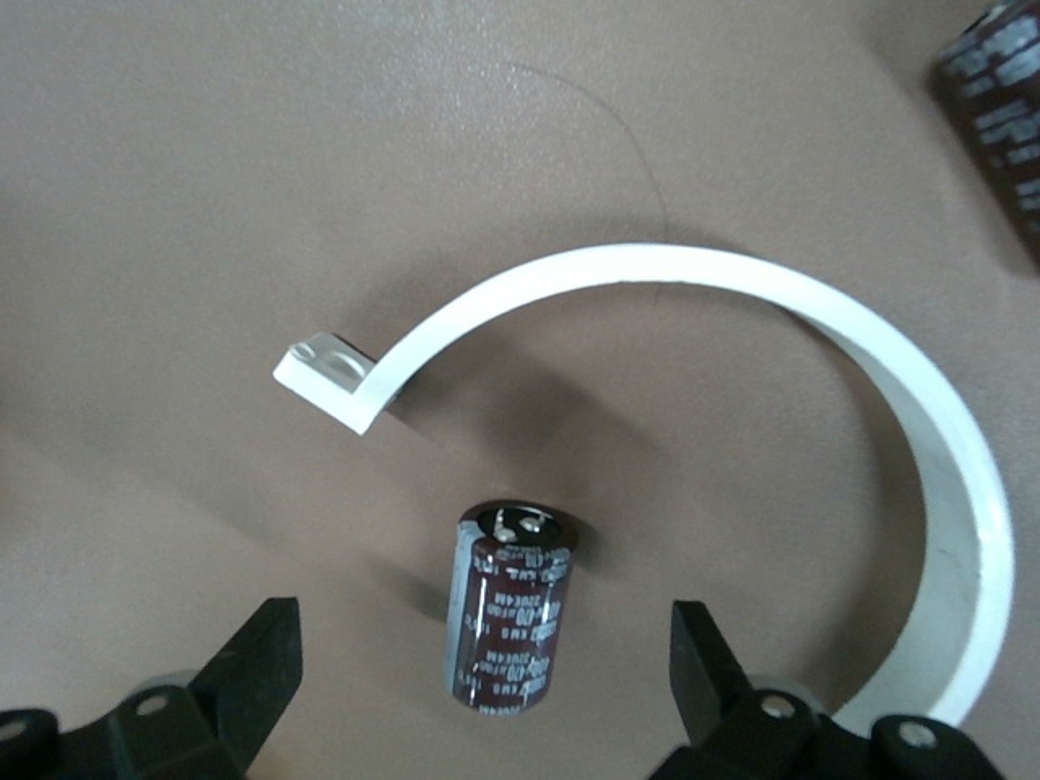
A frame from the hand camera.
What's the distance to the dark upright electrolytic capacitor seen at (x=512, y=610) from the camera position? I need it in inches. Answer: Around 5.9 in.
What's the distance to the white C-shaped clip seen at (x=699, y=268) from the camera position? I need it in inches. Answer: Around 5.0 in.
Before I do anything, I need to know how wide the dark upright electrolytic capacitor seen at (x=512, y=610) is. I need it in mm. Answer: Best guess: 27 mm.
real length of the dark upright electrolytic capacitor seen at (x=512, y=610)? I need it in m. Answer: It comes to about 0.053 m.
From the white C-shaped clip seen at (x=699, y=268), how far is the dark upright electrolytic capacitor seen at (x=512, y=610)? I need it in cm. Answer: Best guess: 8.9 cm.
